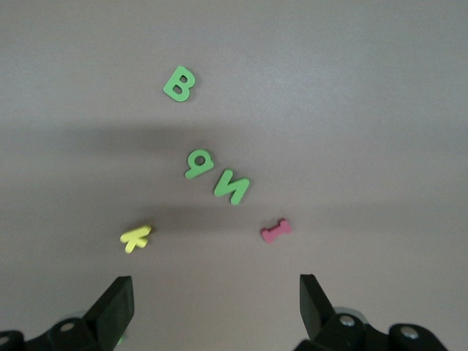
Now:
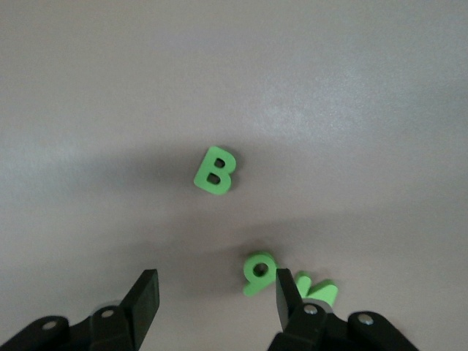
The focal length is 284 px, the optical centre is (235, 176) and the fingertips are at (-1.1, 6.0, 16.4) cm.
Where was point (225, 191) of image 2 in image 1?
[184, 100]
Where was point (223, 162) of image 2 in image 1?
[186, 79]
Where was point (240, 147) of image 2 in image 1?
[201, 71]
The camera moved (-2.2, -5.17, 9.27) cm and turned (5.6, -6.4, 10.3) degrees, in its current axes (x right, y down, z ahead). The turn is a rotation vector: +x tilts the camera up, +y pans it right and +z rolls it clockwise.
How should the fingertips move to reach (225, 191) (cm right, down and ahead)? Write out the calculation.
Match in image 1: (184, 100)
Lens distortion: small
Without the rotation = (184, 100) rotated by (-5.6, 6.4, -10.3) degrees = (207, 137)
Parallax in y = 137 - 191 = -54 px
Pixels from centre = 137 - 176 = -39 px
Depth = (focal length × move down - pixels from centre × move ahead) / parallax = (284 × (-5.17) - (-39) × 9.27) / (-54) = (-1468.28 - (-361.53)) / (-54) = -1106.75 / (-54) = 20.5 cm
Right of the camera = (x - centre x) × depth / focal length = (225 - 235) × 20.5 / 284 = -0.7 cm
Down from the camera = (y - centre y) × depth / focal length = (191 - 176) × 20.5 / 284 = 1.1 cm
From the fingertips = (right, down, depth) - fingertips = (-0.7, 1.1, 20.5) - (-1.1, 6.0, 16.4) = (0.4, -4.9, 4.1) cm
Between the fingers? no
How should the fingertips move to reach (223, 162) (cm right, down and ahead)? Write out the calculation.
Match in image 1: (186, 79)
Lens distortion: small
Without the rotation = (186, 79) rotated by (-5.6, 6.4, -10.3) degrees = (206, 117)
Parallax in y = 117 - 162 = -45 px
Pixels from centre = 117 - 176 = -59 px
Depth = (focal length × move down - pixels from centre × move ahead) / parallax = (284 × (-5.17) - (-59) × 9.27) / (-45) = (-1468.28 - (-546.93)) / (-45) = -921.35 / (-45) = 20.5 cm
Right of the camera = (x - centre x) × depth / focal length = (223 - 235) × 20.5 / 284 = -0.9 cm
Down from the camera = (y - centre y) × depth / focal length = (162 - 176) × 20.5 / 284 = -1.0 cm
From the fingertips = (right, down, depth) - fingertips = (-0.9, -1.0, 20.5) - (-1.1, 6.0, 16.4) = (0.2, -7.0, 4.1) cm
Between the fingers? no
